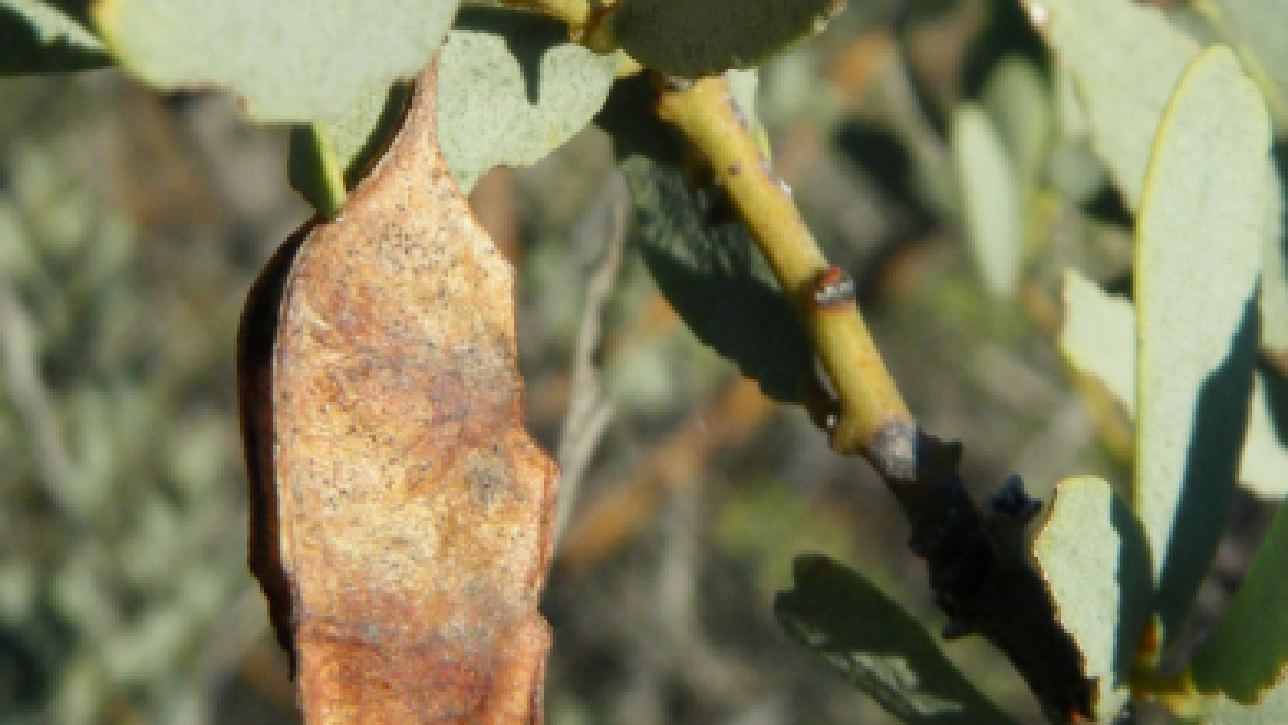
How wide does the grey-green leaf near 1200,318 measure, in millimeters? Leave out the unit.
5
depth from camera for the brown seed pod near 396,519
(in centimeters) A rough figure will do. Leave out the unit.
10
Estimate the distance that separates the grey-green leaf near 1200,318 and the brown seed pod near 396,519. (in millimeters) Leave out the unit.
36
